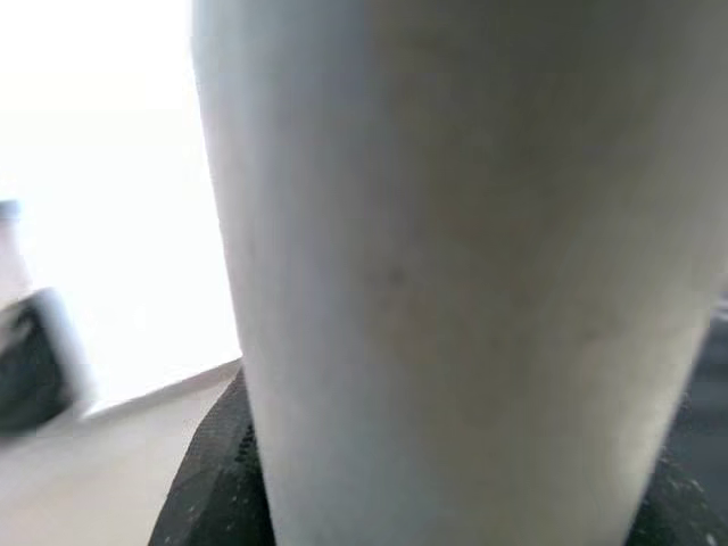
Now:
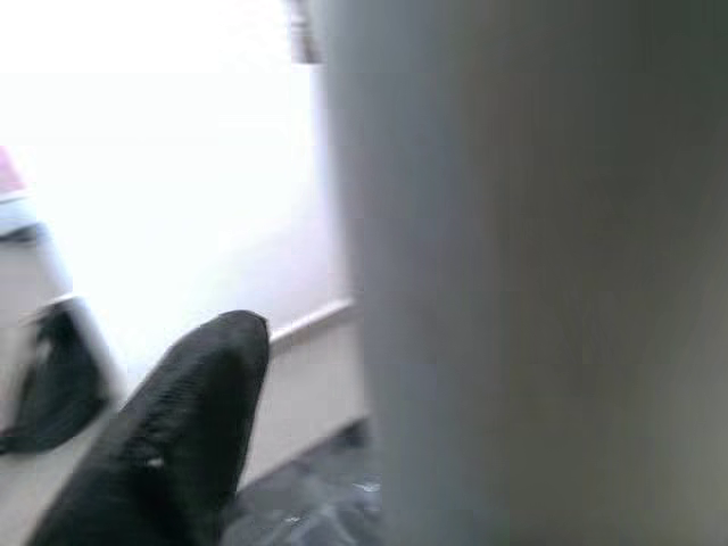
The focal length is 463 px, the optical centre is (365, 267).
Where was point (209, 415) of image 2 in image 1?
on the gripper
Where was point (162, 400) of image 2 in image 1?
on the gripper
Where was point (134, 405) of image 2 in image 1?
on the gripper
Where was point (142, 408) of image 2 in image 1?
on the gripper
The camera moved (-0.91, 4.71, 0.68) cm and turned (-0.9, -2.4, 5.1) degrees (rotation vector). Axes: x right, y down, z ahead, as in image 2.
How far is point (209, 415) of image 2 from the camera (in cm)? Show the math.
Same point in image 1: it moves with the camera, so can't triangulate
Depth: about 7.3 cm
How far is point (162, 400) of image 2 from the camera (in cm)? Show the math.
Same point in image 1: it moves with the camera, so can't triangulate
Depth: about 6.9 cm
